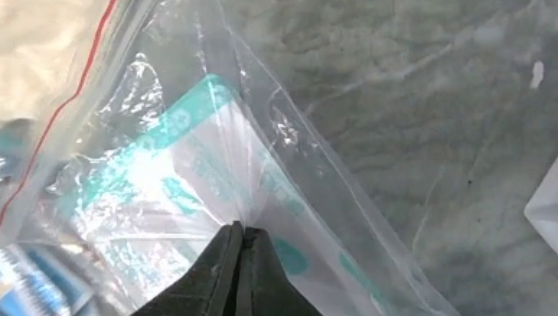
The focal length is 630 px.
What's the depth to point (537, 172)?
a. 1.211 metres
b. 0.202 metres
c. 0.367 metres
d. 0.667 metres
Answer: b. 0.202 metres
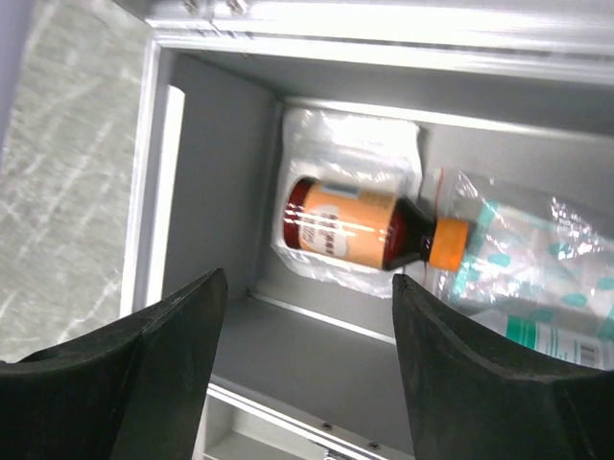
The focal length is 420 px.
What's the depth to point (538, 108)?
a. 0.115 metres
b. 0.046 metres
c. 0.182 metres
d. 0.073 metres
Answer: c. 0.182 metres
